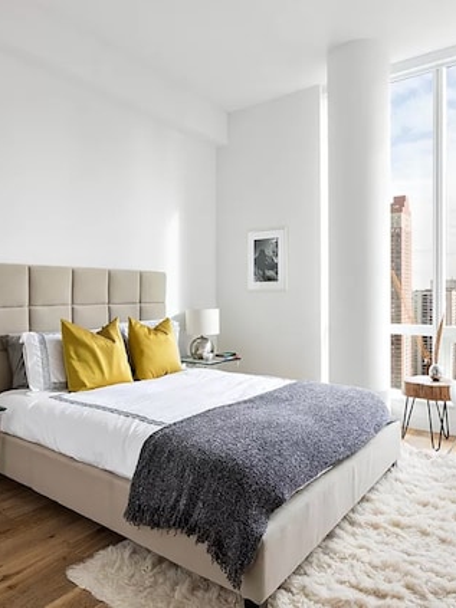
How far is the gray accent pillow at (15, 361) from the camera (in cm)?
301.2
